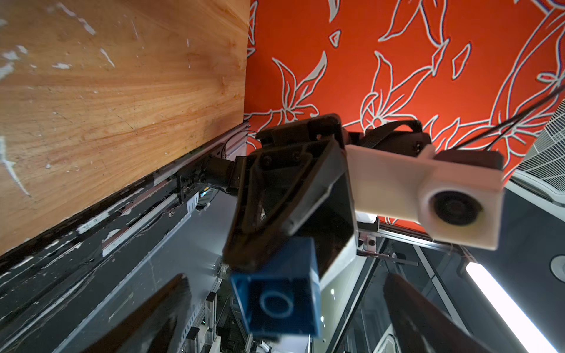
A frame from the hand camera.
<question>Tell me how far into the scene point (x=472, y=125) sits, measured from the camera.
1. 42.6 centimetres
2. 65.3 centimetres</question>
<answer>2.</answer>
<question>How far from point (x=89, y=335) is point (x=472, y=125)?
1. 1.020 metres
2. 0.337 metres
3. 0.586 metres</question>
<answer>1.</answer>
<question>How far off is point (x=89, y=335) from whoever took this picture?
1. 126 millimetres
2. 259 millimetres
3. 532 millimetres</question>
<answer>2.</answer>
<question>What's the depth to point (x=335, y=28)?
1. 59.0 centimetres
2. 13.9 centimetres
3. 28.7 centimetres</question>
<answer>1.</answer>
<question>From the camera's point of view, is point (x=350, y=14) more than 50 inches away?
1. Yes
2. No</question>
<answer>2.</answer>
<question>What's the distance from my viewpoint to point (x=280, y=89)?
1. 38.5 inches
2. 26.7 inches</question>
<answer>2.</answer>
